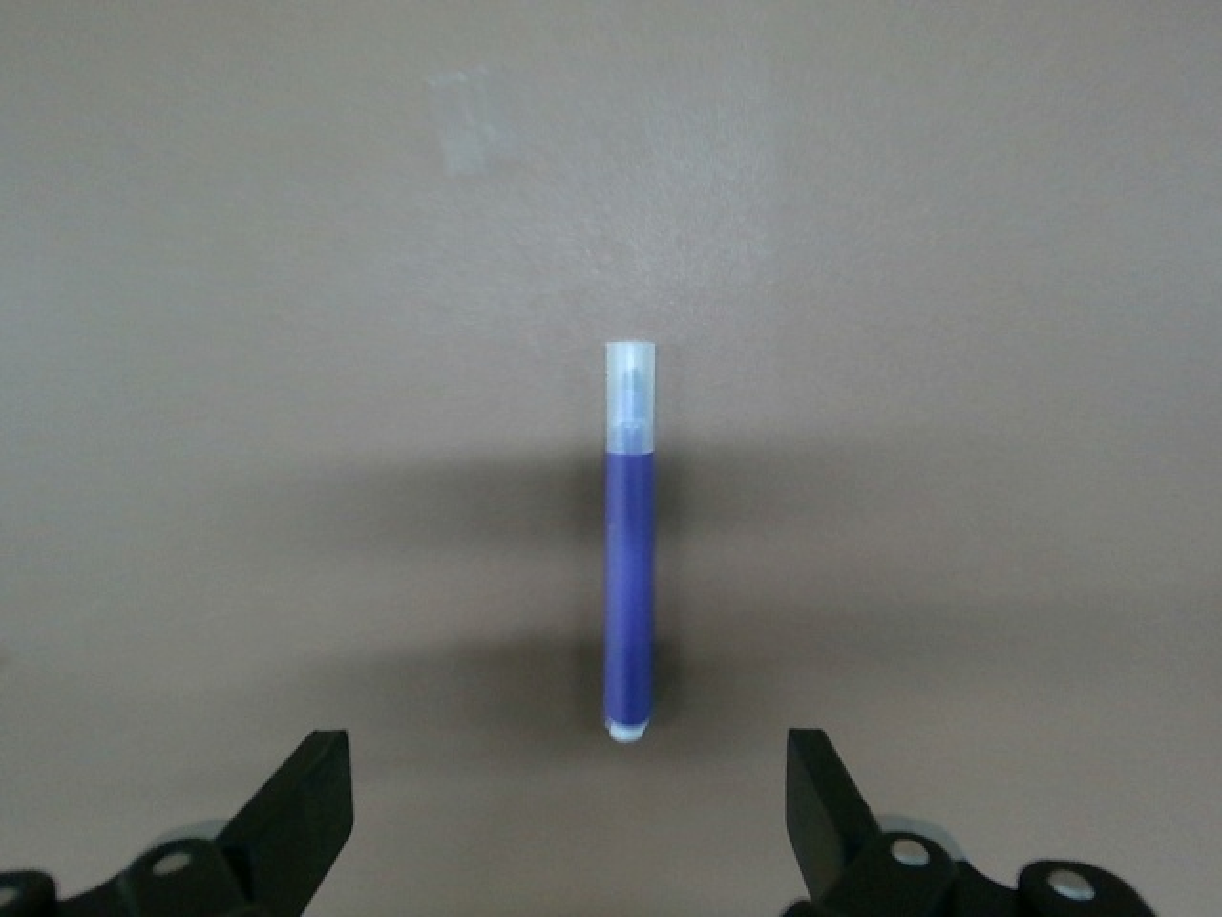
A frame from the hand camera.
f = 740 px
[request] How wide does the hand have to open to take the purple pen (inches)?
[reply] I'd say 0.6 in.
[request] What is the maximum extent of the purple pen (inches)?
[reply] Probably 5.2 in.
